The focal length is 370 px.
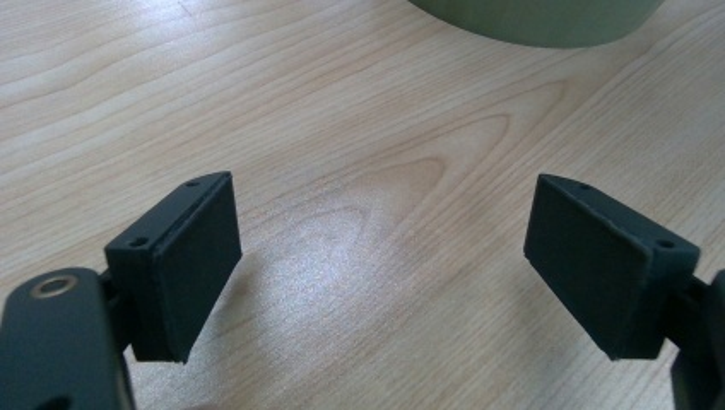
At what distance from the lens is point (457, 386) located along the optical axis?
0.098m

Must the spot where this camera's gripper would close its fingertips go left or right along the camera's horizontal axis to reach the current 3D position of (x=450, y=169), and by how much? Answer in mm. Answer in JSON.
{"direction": "right", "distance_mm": 27}

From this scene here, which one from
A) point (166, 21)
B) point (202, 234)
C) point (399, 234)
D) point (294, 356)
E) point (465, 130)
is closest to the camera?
point (202, 234)

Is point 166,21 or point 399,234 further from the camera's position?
point 166,21

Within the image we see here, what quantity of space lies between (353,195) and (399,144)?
0.029 meters

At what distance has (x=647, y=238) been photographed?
69mm

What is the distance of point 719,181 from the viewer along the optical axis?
0.466 feet

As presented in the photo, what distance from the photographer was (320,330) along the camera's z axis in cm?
10.3

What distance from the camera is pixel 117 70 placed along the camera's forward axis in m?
0.148

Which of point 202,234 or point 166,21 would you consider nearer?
point 202,234

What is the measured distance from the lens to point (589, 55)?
0.178 metres

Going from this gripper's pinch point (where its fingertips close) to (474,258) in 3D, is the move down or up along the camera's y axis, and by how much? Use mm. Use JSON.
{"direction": "down", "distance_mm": 22}

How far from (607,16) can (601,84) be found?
32mm

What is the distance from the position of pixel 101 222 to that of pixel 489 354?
0.123 meters

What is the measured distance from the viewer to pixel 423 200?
0.128 meters

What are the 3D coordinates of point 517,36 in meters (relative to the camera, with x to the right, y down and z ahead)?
(0.074, -0.080, 0.175)

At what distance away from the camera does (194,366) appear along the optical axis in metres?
0.096

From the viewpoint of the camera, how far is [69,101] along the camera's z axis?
138mm

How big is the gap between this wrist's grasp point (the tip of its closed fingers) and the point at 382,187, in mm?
22

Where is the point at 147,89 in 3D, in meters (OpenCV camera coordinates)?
(-0.084, -0.045, 0.144)

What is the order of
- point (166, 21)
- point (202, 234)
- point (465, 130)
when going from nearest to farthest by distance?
point (202, 234)
point (465, 130)
point (166, 21)

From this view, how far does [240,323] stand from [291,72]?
10.3 centimetres

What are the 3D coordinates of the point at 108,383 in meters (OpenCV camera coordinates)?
(-0.032, 0.023, 0.047)

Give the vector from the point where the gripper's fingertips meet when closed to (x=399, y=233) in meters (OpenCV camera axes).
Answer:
(0.007, 0.014, 0.013)

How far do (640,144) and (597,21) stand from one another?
63mm

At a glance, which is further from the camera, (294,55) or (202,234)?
(294,55)

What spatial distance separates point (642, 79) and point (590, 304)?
0.146 meters
